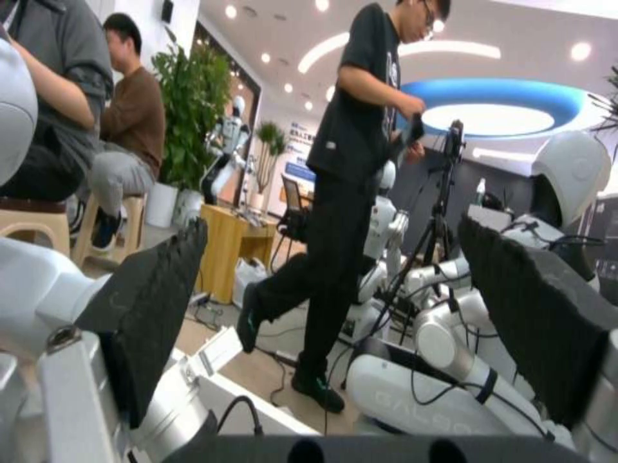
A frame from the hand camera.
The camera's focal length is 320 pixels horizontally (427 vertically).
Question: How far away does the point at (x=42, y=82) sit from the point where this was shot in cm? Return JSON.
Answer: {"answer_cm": 100.4}

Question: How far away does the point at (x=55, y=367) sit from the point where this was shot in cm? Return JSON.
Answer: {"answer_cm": 6.6}

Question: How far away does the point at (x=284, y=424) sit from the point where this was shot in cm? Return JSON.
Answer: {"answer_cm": 54.2}

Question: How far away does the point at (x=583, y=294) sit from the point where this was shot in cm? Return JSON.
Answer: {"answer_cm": 8.1}

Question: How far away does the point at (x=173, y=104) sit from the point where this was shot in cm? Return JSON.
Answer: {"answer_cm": 317.4}

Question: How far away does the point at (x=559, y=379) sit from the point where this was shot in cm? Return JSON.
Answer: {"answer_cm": 8.0}

